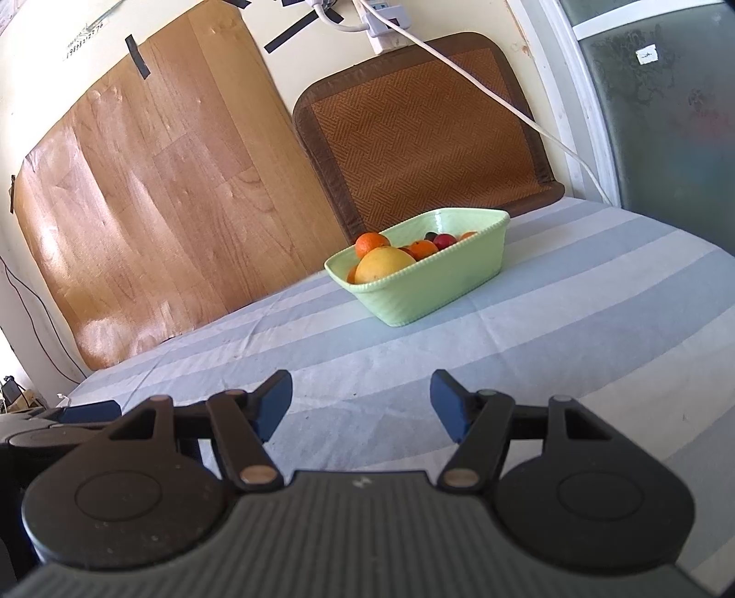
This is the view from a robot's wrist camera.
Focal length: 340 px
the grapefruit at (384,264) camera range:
0.31 m.
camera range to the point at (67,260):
0.59 m.
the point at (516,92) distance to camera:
0.47 m.
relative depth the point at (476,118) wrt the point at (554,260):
0.20 m.
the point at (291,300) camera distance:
0.53 m.
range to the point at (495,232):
0.29 m.
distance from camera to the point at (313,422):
0.23 m.
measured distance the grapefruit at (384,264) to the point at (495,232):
0.11 m.
